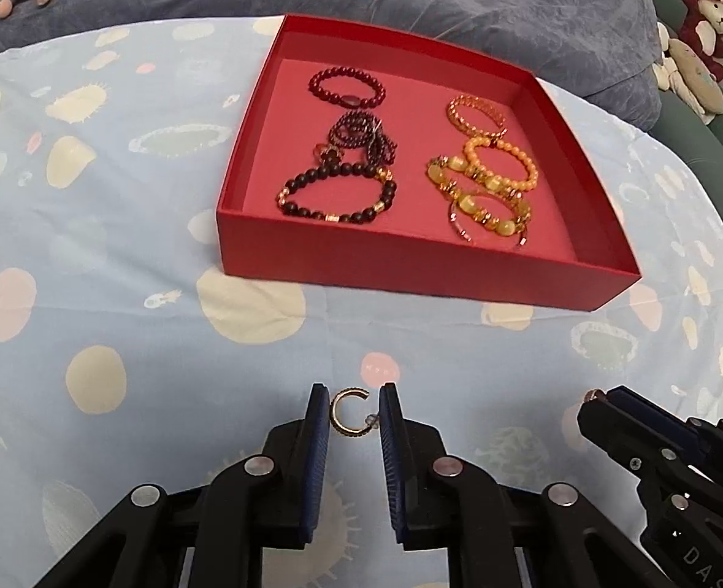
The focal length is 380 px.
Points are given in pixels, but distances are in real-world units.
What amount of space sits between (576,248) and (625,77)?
1054 millimetres

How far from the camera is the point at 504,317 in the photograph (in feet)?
0.692

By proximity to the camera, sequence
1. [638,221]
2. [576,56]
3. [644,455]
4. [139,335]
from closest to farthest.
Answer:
[644,455] → [139,335] → [638,221] → [576,56]

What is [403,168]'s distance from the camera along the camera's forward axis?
25.1 cm

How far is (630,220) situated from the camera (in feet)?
1.010

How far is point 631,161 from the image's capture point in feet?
1.259

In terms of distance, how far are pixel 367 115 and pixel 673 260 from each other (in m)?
0.347

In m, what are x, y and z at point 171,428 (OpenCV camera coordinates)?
(-0.083, 0.059, 0.143)

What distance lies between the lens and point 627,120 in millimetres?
875

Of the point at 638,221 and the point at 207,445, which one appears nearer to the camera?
the point at 207,445

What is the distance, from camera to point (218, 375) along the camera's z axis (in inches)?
6.28

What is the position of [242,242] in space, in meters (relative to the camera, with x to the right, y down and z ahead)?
(-0.052, -0.022, 0.157)

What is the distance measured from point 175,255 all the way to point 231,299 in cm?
4.1

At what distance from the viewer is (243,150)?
0.176 meters

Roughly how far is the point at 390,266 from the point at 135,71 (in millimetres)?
299

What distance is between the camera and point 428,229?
229 mm

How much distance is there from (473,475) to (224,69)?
13.44 inches

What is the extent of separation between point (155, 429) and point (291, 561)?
0.270 feet

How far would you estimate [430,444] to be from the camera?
90 millimetres

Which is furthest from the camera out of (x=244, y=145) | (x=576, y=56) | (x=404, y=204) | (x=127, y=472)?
(x=576, y=56)

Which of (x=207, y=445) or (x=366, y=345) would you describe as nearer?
(x=207, y=445)

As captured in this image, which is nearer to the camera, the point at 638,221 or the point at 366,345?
the point at 366,345

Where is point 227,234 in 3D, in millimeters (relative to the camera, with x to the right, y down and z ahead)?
(-57, -25, 152)
